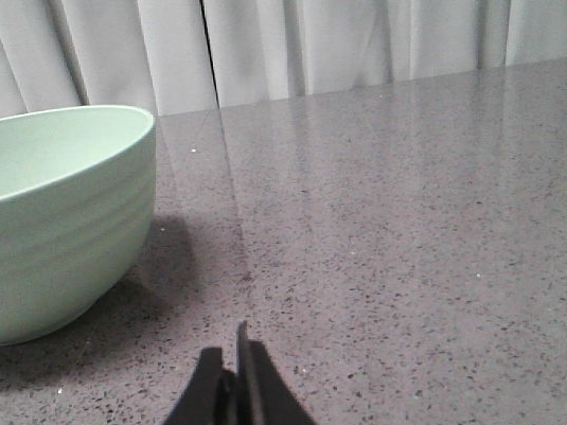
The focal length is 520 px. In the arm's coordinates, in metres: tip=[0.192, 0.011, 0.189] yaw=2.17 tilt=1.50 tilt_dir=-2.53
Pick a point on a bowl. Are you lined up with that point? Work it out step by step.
Bowl: at (16, 234)
Going straight down, the gripper lands: below the image
Error right in the image ≈ -0.089 m
Error up in the image ≈ 0.106 m
Image right, in the arm's axes = (cos(yaw), sin(yaw)) = (cos(2.17), sin(2.17)) = (-0.564, 0.826)
Image up, in the arm's axes = (-sin(yaw), cos(yaw)) = (-0.826, -0.564)
Move = error right × image right + error up × image up = -0.089 × (-0.564, 0.826) + 0.106 × (-0.826, -0.564) = (-0.037, -0.133) m
New position = tip + move = (0.192, 0.011) + (-0.037, -0.133) = (0.155, -0.122) m
Distance to move = √((-0.037)² + (-0.133)²) = 0.138 m
Lined up (within 0.02 m)? 0.138 ≥ 0.02, so no
